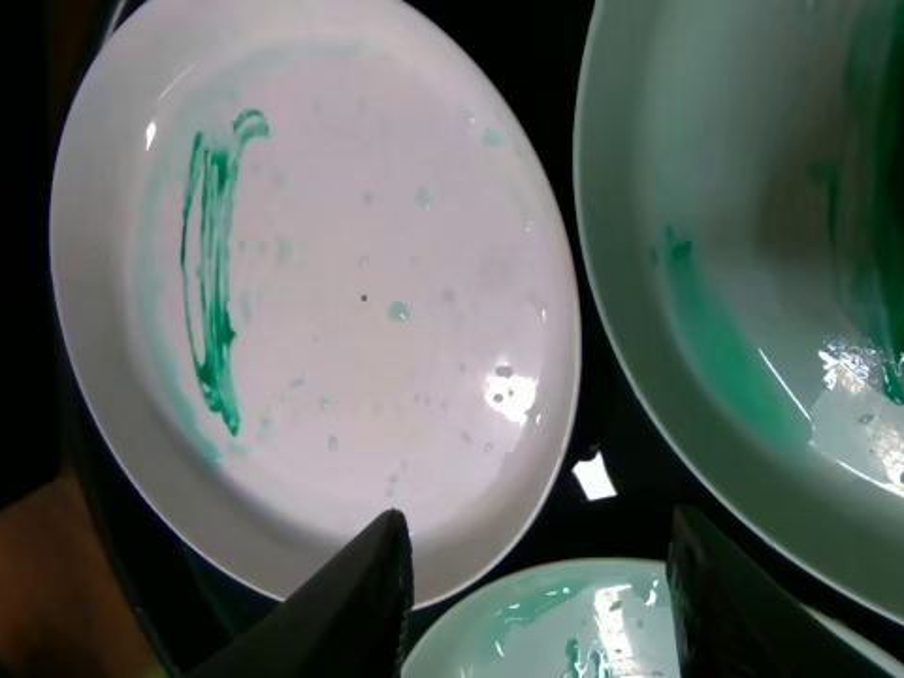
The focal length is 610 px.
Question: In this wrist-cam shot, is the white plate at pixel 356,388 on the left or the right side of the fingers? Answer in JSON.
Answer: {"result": "left"}

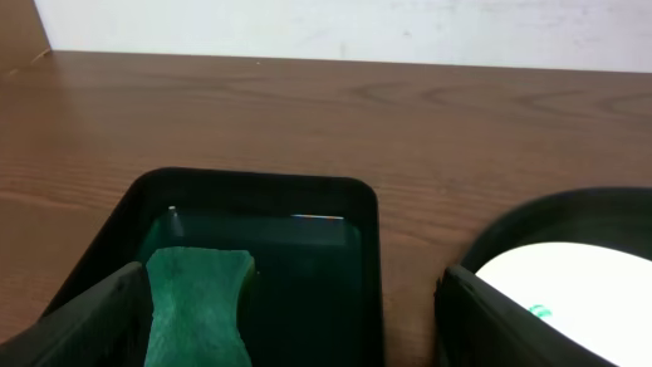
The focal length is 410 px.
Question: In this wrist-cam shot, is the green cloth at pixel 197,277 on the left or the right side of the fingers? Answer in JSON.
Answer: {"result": "left"}

